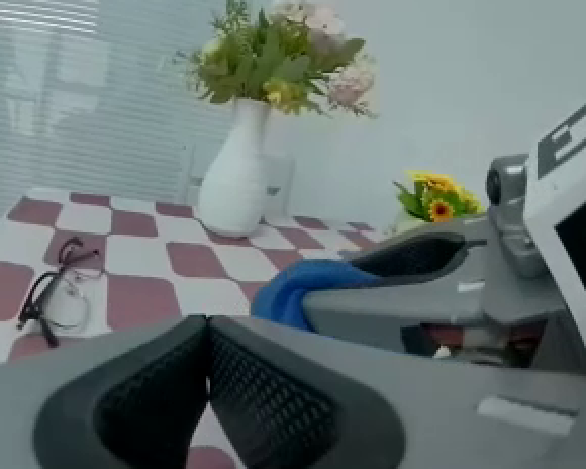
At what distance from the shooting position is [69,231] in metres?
0.296

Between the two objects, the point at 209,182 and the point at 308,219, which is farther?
the point at 308,219

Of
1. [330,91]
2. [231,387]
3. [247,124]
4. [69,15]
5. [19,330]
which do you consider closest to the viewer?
[231,387]

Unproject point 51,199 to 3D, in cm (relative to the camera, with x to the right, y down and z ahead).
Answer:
(-34.4, -3.9, 34.8)

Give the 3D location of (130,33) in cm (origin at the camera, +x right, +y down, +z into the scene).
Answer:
(-42.1, -54.5, 62.6)

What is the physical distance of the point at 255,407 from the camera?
8.3 cm

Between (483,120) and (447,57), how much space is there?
186 millimetres

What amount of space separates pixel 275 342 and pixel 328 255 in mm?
400

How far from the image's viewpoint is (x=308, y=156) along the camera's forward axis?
996mm

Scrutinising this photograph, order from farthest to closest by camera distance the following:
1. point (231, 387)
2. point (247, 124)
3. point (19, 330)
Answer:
point (247, 124), point (19, 330), point (231, 387)

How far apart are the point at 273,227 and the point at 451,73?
548 millimetres

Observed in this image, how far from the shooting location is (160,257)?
32.4 cm

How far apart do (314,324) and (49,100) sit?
0.882m

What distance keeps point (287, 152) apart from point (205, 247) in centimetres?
64.7

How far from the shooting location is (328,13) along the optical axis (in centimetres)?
30.7

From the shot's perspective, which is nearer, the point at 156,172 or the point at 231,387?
the point at 231,387

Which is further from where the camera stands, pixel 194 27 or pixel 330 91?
pixel 194 27

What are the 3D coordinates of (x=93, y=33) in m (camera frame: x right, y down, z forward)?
(-0.513, -0.535, 0.579)

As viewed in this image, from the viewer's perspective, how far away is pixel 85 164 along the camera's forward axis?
71.7 centimetres

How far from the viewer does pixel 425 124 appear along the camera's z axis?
71.5 cm

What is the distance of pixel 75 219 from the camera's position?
325 mm

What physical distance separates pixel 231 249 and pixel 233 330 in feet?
1.026

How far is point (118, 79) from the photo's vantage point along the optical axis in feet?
2.182
